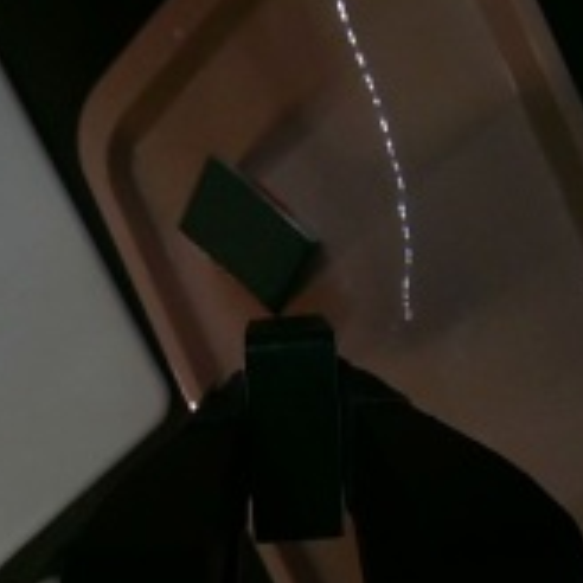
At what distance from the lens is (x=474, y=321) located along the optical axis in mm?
196

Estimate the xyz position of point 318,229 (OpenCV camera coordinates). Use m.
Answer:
(0.009, -0.016, 0.197)

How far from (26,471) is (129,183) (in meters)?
0.09

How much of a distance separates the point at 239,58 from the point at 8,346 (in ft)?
0.39

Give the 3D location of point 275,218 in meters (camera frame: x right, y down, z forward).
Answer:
(-0.005, -0.015, 0.159)

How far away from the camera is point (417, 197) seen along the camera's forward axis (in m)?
0.20

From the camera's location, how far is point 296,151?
0.645ft

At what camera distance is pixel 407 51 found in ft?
0.63

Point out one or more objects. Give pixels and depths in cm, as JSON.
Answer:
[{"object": "pink tray", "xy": [513, 268], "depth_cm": 19.4}]

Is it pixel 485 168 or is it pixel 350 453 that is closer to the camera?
pixel 350 453

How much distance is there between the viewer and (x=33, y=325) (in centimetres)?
20.4

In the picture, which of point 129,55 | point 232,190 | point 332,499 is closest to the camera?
point 332,499

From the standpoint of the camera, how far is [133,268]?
19.4 centimetres

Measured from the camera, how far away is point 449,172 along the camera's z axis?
194 millimetres

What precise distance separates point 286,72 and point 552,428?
0.429 ft

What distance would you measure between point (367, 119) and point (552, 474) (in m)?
0.11

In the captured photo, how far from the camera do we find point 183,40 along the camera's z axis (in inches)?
7.47

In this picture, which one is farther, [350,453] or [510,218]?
[510,218]
